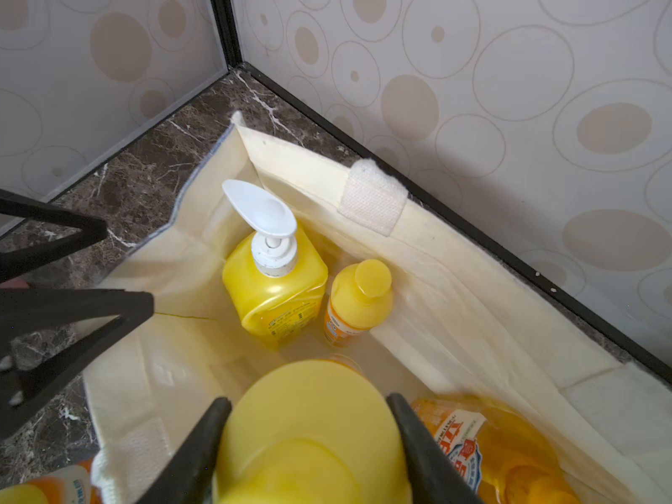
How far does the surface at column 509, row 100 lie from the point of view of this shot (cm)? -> 38.4
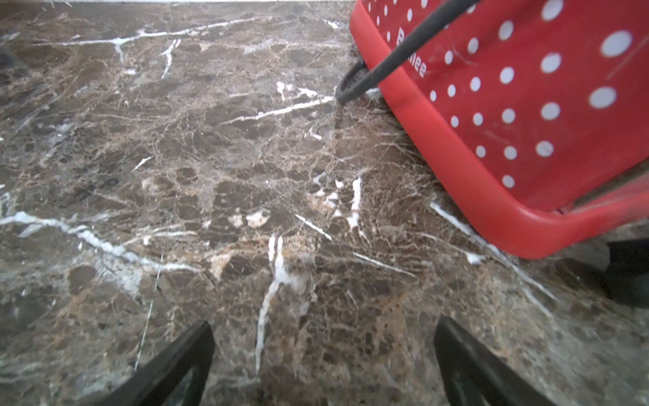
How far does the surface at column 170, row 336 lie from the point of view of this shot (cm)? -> 12.6
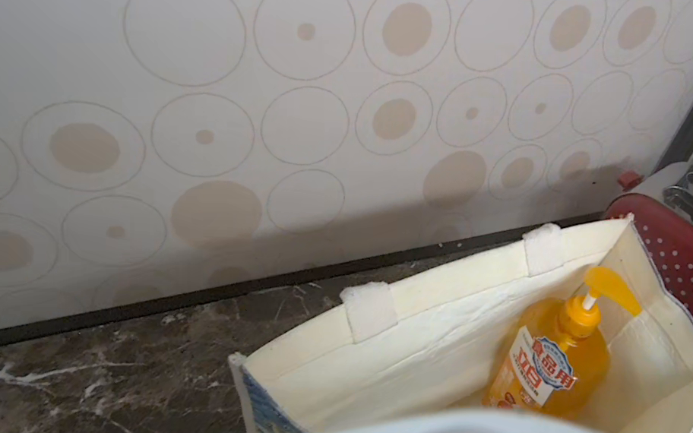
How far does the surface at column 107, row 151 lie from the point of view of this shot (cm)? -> 59.0
